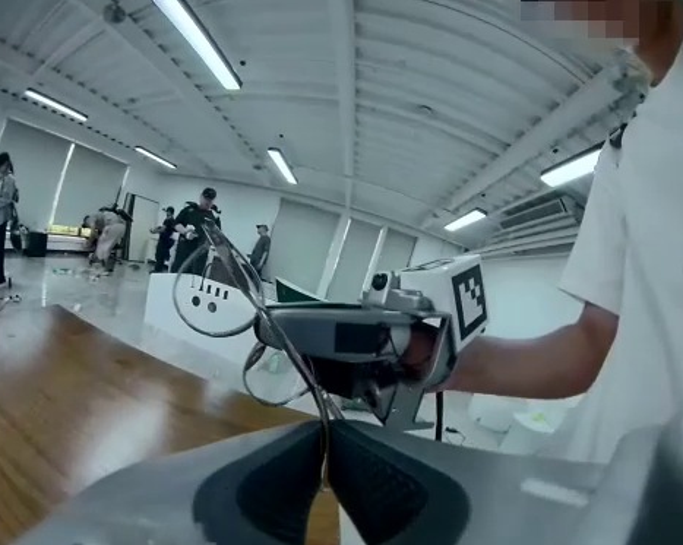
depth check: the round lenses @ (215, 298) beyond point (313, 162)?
no
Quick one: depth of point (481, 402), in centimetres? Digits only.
234.5
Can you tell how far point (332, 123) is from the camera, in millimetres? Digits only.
2640
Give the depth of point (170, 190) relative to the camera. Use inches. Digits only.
167.6
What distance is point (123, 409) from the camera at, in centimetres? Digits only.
24.0
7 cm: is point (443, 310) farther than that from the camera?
yes
